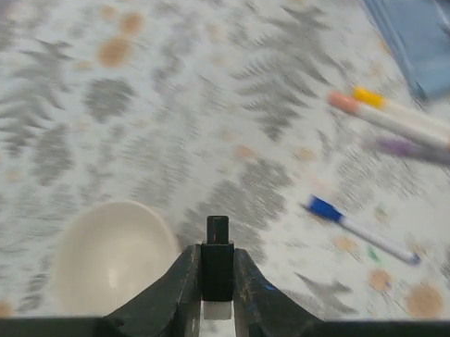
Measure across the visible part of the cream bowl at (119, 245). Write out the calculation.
Real size ≈ 11.2 cm
Edge pixels: (56, 291), (161, 217)
Size in the image = sqrt((161 - 56)^2 + (291 - 217)^2) = 128 px
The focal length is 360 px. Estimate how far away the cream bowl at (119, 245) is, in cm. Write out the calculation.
Depth = focal length * real size / size in the image = 360 * 11.2 / 128 = 31.5 cm
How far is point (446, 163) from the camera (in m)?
0.320
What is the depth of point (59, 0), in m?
0.456
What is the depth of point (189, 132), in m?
0.381
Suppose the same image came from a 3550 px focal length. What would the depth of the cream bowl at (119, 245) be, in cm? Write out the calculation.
Depth = focal length * real size / size in the image = 3550 * 11.2 / 128 = 310.6 cm
